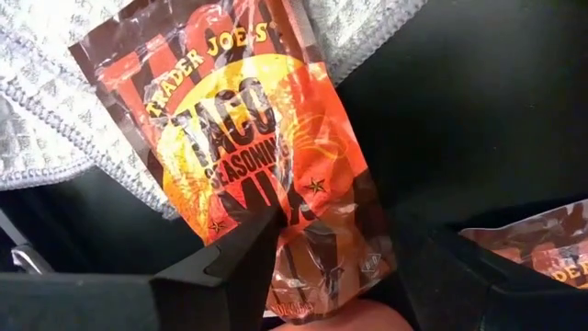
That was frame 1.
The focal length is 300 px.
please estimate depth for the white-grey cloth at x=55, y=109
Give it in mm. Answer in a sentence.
The range from the camera to the white-grey cloth at x=55, y=109 is 110 millimetres.
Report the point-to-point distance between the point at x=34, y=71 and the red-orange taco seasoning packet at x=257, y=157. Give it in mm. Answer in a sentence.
The actual distance between the point at x=34, y=71 and the red-orange taco seasoning packet at x=257, y=157 is close to 86 millimetres.
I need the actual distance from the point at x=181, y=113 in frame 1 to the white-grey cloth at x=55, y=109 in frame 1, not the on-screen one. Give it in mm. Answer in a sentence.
distance from the point at x=181, y=113 in frame 1 to the white-grey cloth at x=55, y=109 in frame 1 is roughly 52 millimetres
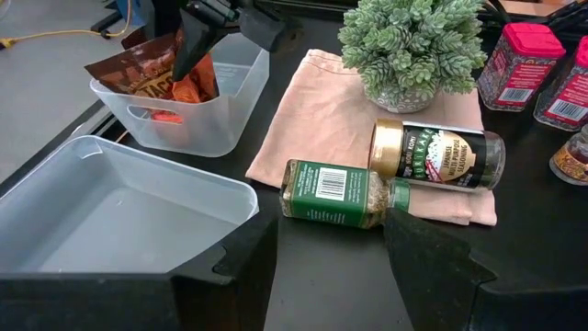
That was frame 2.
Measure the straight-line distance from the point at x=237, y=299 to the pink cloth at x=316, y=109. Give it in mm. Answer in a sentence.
Measured point to point, the point at x=237, y=299 and the pink cloth at x=316, y=109 are 330 millimetres apart.
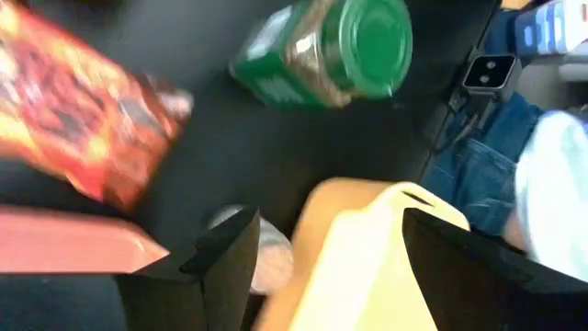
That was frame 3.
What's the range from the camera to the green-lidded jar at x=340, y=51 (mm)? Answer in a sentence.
The distance between the lens and the green-lidded jar at x=340, y=51 is 115 millimetres.
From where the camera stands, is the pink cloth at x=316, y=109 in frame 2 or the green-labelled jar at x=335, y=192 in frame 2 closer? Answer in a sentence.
Looking at the pink cloth at x=316, y=109 in frame 2 and the green-labelled jar at x=335, y=192 in frame 2, the camera sits closer to the green-labelled jar.
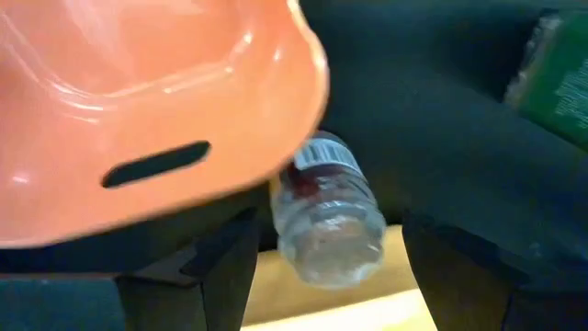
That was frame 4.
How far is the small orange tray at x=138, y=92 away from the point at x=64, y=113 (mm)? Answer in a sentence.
The actual distance between the small orange tray at x=138, y=92 and the point at x=64, y=113 is close to 27 millimetres.
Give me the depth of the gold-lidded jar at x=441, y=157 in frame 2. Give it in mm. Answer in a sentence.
The camera's distance to the gold-lidded jar at x=441, y=157 in frame 2 comes out to 260 millimetres.
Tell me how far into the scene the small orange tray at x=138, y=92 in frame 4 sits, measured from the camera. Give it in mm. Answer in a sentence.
The z-distance from the camera to the small orange tray at x=138, y=92 in frame 4 is 115 millimetres.
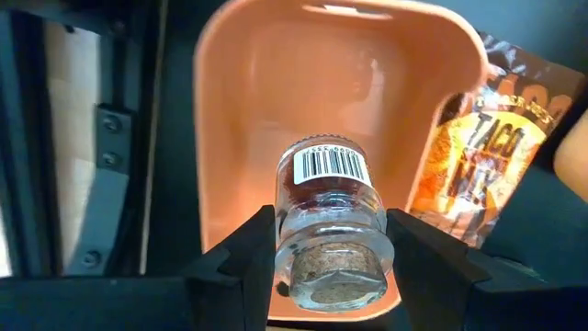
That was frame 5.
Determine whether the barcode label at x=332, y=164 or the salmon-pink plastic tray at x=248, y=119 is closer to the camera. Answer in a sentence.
Comparing how far the barcode label at x=332, y=164 and the salmon-pink plastic tray at x=248, y=119 are from the camera, the nearer is the barcode label.
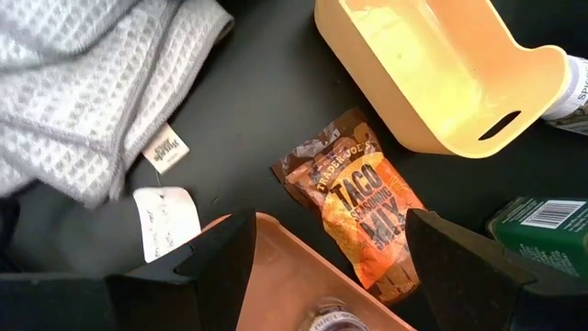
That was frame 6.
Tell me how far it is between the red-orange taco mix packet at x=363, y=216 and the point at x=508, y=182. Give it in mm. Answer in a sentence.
The Euclidean distance from the red-orange taco mix packet at x=363, y=216 to the point at x=508, y=182 measures 132 millimetres.
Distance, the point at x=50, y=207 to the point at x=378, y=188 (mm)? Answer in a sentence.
distance from the point at x=50, y=207 to the point at x=378, y=188 is roughly 212 millimetres
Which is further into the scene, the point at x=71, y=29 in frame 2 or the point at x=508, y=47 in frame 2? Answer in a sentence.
Of the point at x=71, y=29 in frame 2 and the point at x=508, y=47 in frame 2, the more remote from the camera is the point at x=71, y=29 in frame 2.
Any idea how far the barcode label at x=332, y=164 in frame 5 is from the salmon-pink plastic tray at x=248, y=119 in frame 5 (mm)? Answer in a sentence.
Measured point to point, the barcode label at x=332, y=164 in frame 5 and the salmon-pink plastic tray at x=248, y=119 in frame 5 are 84 millimetres apart.
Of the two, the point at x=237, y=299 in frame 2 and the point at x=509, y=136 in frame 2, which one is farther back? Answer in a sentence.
Of the point at x=237, y=299 in frame 2 and the point at x=509, y=136 in frame 2, the camera is farther from the point at x=509, y=136 in frame 2.
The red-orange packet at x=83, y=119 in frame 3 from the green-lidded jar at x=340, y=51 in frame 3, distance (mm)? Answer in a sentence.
The distance from the red-orange packet at x=83, y=119 in frame 3 to the green-lidded jar at x=340, y=51 in frame 3 is 129 millimetres.
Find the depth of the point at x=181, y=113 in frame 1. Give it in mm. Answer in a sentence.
The point at x=181, y=113 in frame 1 is at a depth of 100 millimetres.
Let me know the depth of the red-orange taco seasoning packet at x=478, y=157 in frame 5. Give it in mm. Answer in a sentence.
The red-orange taco seasoning packet at x=478, y=157 in frame 5 has a depth from the camera of 177 millimetres.
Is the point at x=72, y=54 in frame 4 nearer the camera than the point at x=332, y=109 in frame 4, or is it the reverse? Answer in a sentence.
The point at x=72, y=54 in frame 4 and the point at x=332, y=109 in frame 4 differ in depth, and the closer of them is the point at x=72, y=54 in frame 4.
